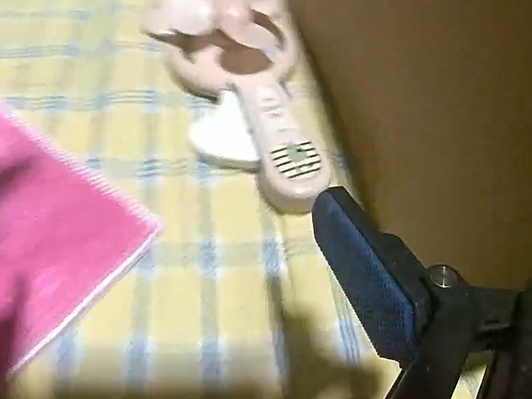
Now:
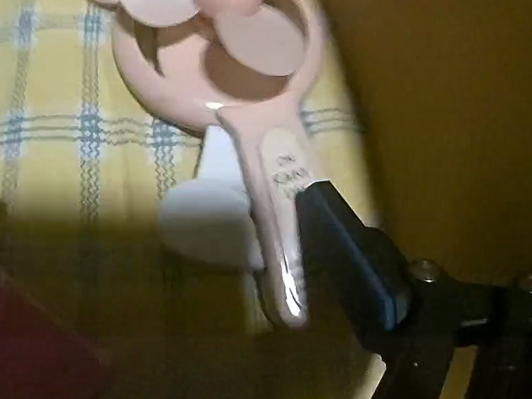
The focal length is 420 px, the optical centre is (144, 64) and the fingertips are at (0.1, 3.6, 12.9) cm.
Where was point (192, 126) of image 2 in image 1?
[213, 92]
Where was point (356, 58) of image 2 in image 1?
[322, 61]
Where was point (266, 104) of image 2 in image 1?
[257, 75]
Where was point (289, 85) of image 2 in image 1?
[273, 66]
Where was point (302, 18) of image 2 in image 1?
[282, 36]
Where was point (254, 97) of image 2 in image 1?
[250, 72]
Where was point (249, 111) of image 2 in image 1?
[246, 78]
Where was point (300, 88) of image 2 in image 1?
[281, 69]
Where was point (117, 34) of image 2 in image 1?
[166, 51]
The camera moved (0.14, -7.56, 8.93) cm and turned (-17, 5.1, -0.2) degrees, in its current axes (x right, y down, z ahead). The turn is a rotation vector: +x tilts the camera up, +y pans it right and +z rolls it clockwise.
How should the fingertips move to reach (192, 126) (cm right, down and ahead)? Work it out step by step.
In image 1: (213, 92)
Lens distortion: small
Corrected for the turn = (213, 92) rotated by (17, -5.1, 0.2) degrees = (176, -34)
Parallax in y = -34 - 126 = -160 px
Pixels from centre = -34 - 64 = -98 px
Depth = (focal length · move down - pixels from centre · move ahead) / parallax = (420 · (-7.56) - (-98) · 8.93) / (-160) = (-3175.2 - (-875.14)) / (-160) = -2300.06 / (-160) = 14.4 cm
Right of the camera = (x - centre x) · depth / focal length = (192 - 144) · 14.4 / 420 = 1.6 cm
Down from the camera = (y - centre y) · depth / focal length = (126 - 64) · 14.4 / 420 = 2.1 cm
From the fingertips = (right, down, depth) - fingertips = (1.6, 2.1, 14.4) - (0.1, 3.6, 12.9) = (1.5, -1.5, 1.5) cm
Would closing now pinch that exact spot? no
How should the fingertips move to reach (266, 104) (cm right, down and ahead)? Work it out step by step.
In image 1: (257, 75)
Lens distortion: small
Corrected for the turn = (257, 75) rotated by (17, -5.1, 0.2) degrees = (221, -51)
Parallax in y = -51 - 104 = -155 px
Pixels from centre = -51 - 64 = -115 px
Depth = (focal length · move down - pixels from centre · move ahead) / parallax = (420 · (-7.56) - (-115) · 8.93) / (-155) = (-3175.2 - (-1026.95)) / (-155) = -2148.25 / (-155) = 13.9 cm
Right of the camera = (x - centre x) · depth / focal length = (266 - 144) · 13.9 / 420 = 4.0 cm
Down from the camera = (y - centre y) · depth / focal length = (104 - 64) · 13.9 / 420 = 1.3 cm
From the fingertips = (right, down, depth) - fingertips = (4.0, 1.3, 13.9) - (0.1, 3.6, 12.9) = (3.9, -2.3, 1.0) cm
Would closing now pinch that exact spot? no
